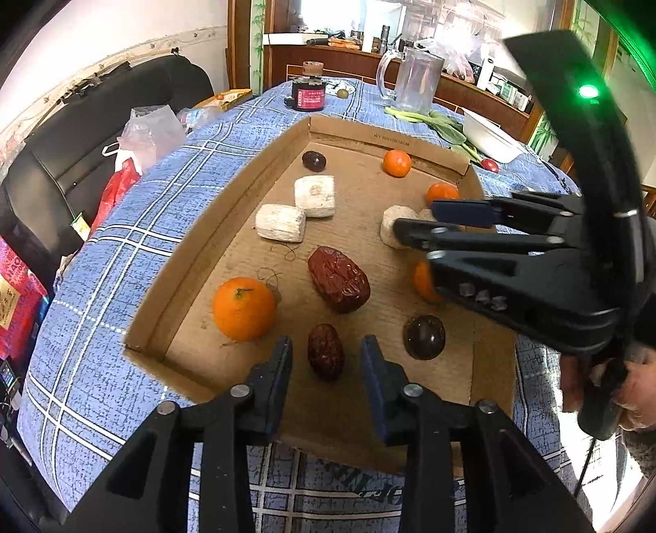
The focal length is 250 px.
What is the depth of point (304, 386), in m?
0.13
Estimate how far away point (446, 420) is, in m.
0.06
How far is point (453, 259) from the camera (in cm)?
9.1
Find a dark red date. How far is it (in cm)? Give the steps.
Location: (340, 282)
Opposite edges: (312, 254), (362, 304)
Span in pixels = sqrt((362 - 312)^2 + (304 - 254)^2) = 71 px
True span: about 4.3 cm
Depth = focal length * true span / span in pixels = 250 * 4.3 / 71 = 15.1 cm
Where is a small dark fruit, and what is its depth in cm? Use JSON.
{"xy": [424, 337], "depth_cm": 13.1}
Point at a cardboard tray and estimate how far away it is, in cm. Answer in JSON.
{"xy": [174, 339], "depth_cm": 13.4}
